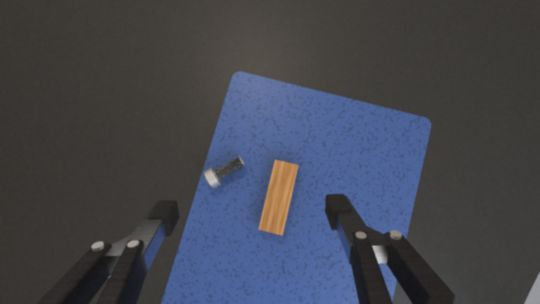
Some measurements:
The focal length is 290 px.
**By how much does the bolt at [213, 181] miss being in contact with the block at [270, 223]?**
1.7 in

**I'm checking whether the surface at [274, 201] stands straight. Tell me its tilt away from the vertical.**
90°

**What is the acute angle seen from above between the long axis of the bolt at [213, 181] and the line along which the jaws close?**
28°

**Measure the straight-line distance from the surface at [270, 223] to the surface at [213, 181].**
4.2 in

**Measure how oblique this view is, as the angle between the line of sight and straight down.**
9°

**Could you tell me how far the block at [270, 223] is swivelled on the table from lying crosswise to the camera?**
76°

